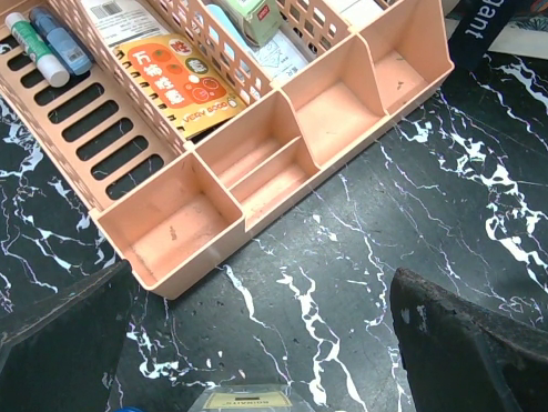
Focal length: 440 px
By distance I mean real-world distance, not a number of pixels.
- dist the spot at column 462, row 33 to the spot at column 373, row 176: 6.5 inches
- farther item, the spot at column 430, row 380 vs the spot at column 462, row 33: The spot at column 462, row 33
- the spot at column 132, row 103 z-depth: 15.6 inches
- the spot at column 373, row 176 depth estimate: 16.0 inches
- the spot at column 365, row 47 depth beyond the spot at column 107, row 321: 8.7 inches
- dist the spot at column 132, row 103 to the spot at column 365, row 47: 8.2 inches
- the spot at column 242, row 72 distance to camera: 14.2 inches
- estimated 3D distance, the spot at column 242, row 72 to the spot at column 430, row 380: 11.8 inches
